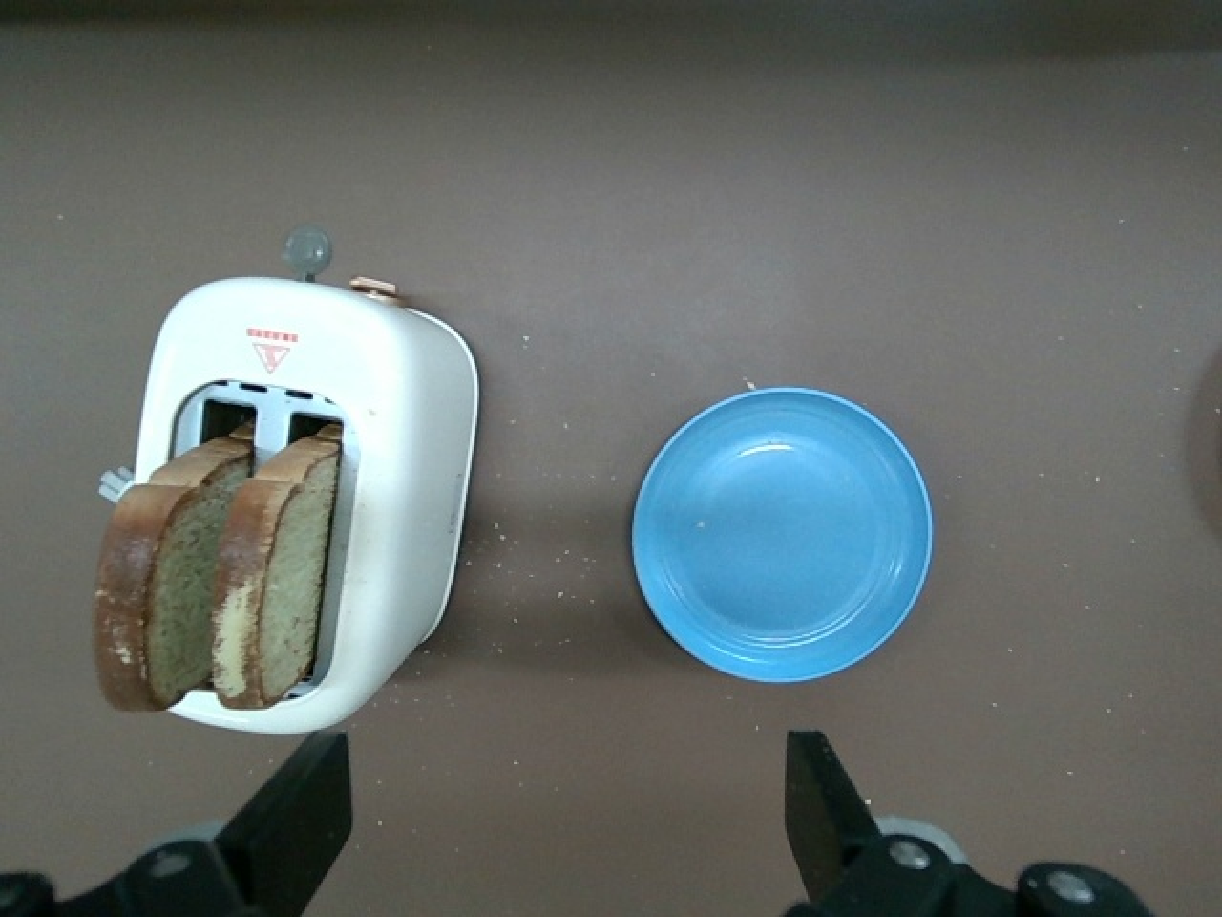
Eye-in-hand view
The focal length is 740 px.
Query: Which image direction, left or right, takes a centred tool away from the toaster?
Result: right
Query: Suppose a camera move to centre the toaster is too small. Which side of centre will the toaster still be on, right or left?
Result: left
